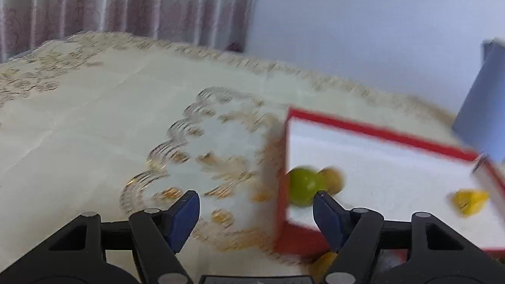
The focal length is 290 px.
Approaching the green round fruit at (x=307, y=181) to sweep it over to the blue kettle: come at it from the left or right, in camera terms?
left
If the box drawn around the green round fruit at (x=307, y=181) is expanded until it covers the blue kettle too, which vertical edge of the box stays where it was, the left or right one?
left
